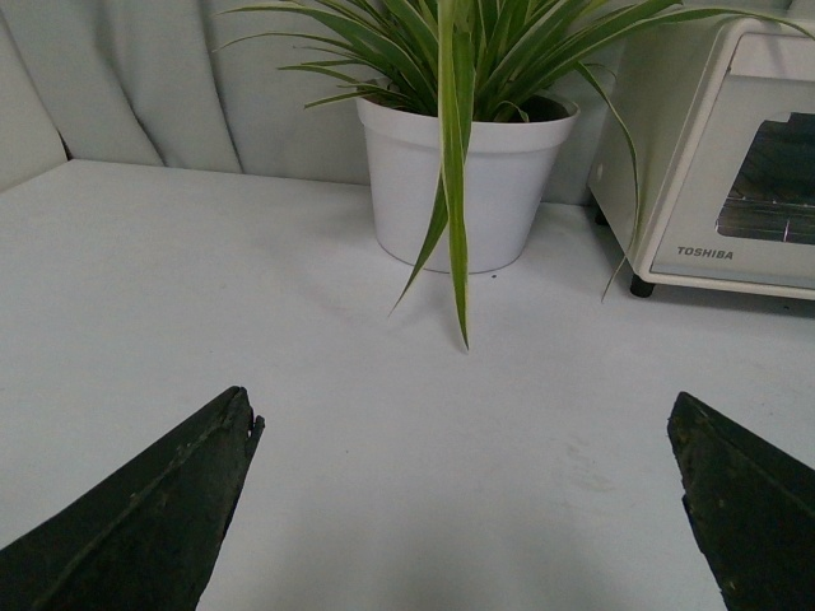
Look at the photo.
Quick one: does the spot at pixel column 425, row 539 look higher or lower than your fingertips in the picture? lower
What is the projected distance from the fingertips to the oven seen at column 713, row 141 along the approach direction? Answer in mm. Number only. 249
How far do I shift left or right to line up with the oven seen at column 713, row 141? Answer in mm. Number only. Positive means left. -183
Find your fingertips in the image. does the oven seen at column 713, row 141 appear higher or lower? higher
